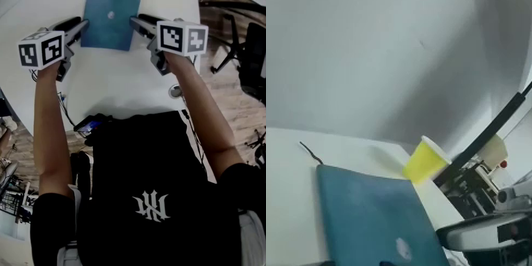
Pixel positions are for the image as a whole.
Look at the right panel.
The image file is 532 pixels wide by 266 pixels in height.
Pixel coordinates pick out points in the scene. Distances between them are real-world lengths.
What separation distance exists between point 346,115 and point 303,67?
8.51 inches

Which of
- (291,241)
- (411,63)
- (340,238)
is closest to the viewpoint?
(291,241)

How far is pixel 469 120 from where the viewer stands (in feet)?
4.730

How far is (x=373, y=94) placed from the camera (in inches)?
21.93

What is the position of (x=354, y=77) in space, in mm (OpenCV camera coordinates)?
(-117, -159, 465)

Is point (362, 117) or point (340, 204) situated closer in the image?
point (340, 204)

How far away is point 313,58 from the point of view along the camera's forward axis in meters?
0.346

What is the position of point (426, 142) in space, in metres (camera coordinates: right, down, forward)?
(0.051, 0.016, 0.314)

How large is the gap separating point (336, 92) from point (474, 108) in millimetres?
1161

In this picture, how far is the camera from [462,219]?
0.349m

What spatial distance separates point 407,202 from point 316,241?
141 mm

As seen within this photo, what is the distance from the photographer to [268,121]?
1.119 feet

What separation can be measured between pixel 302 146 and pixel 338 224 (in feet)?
0.393

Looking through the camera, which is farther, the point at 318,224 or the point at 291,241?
the point at 318,224

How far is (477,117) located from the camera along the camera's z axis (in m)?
1.545

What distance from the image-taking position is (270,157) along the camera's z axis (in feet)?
0.462

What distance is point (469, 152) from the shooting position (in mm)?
631
